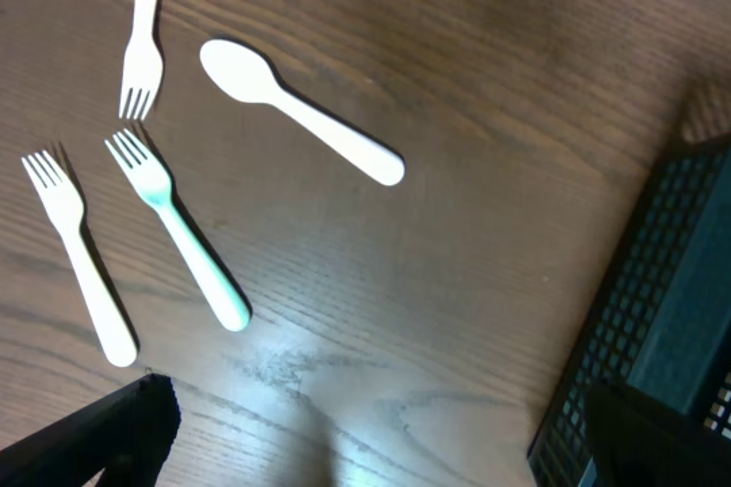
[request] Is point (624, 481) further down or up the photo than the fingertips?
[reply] down
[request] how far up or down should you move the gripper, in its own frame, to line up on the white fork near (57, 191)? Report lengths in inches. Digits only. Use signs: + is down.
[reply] 1.2
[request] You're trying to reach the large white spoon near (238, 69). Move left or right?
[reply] left
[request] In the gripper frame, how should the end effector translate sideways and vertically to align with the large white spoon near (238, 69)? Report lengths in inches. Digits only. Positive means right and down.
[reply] [-3.7, -1.9]
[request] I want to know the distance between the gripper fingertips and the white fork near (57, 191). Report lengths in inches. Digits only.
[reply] 12.6
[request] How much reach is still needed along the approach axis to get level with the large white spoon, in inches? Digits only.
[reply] 10.1
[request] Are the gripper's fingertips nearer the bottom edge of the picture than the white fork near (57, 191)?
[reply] yes
